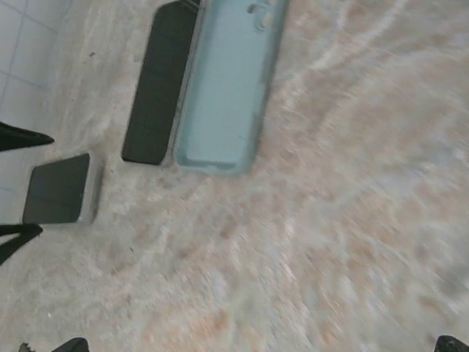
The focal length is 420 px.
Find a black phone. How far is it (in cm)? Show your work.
Pixel: (172, 28)
Endpoints: (141, 163), (180, 0)
Size in pixels = sqrt((180 - 141)**2 + (163 - 0)**2) = 168 px
True size ~ 14.4 cm
Depth = focal length * true size / size in pixels = 420 * 14.4 / 168 = 36.0 cm
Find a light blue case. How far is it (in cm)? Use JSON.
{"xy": [241, 29], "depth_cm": 31.2}
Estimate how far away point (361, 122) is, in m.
0.23
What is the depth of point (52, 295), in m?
0.42
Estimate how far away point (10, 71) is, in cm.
56.5
